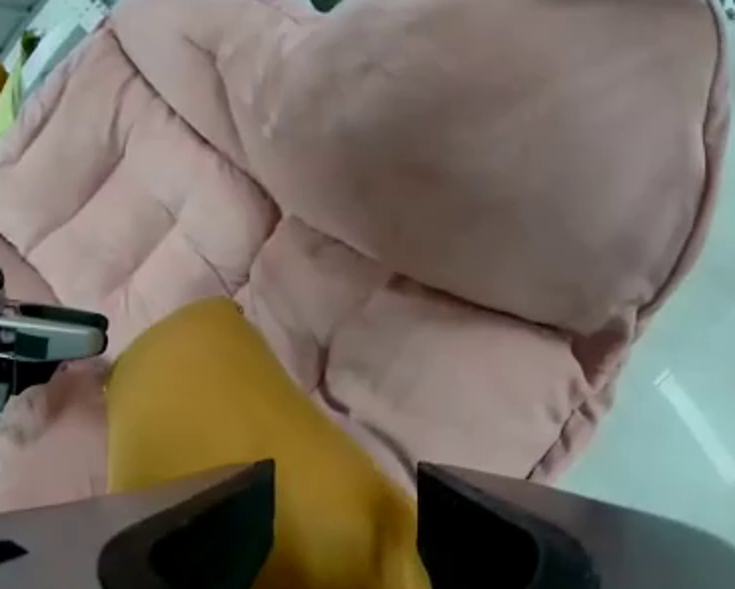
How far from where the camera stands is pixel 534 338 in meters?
0.149

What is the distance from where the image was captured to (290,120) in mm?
174

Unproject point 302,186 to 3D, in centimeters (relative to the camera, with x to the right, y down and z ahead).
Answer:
(-4.7, -8.1, 21.5)

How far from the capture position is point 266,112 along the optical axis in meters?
0.205

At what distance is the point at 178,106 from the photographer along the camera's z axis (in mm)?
345

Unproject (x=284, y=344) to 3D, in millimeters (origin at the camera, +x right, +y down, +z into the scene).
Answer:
(-82, 49, 289)

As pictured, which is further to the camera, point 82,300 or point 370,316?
point 82,300

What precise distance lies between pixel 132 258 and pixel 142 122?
0.207m

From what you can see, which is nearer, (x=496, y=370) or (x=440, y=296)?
(x=496, y=370)

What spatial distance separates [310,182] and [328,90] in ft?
0.226

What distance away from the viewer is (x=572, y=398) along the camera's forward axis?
14.8cm

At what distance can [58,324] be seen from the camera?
0.174m

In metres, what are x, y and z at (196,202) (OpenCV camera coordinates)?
(-0.231, -0.131, 0.370)

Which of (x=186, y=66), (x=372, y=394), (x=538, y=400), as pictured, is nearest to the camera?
(x=538, y=400)

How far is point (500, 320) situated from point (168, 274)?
41.8cm

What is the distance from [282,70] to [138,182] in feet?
1.108

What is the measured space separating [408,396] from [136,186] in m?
0.467

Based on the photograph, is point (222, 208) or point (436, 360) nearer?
point (436, 360)

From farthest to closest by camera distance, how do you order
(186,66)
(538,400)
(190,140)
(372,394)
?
(190,140) > (186,66) > (372,394) > (538,400)

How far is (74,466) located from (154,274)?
27.6cm

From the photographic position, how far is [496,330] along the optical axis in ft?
0.499

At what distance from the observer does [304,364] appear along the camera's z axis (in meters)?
0.266

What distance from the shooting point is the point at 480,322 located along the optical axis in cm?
15.6
